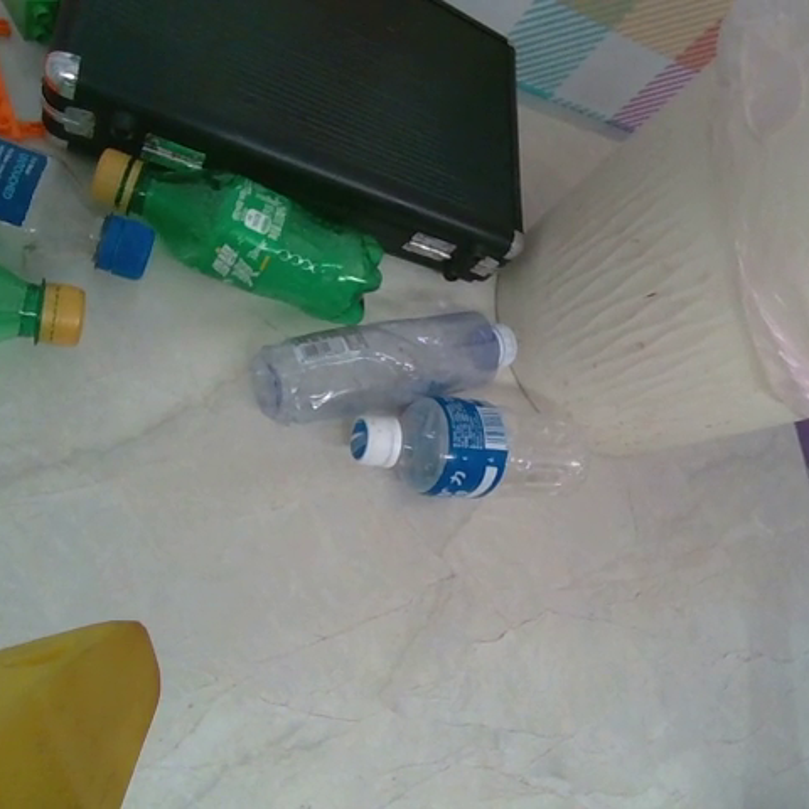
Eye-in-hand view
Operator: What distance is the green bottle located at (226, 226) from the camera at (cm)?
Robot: 35.8
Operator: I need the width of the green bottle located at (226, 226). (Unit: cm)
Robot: 5.8
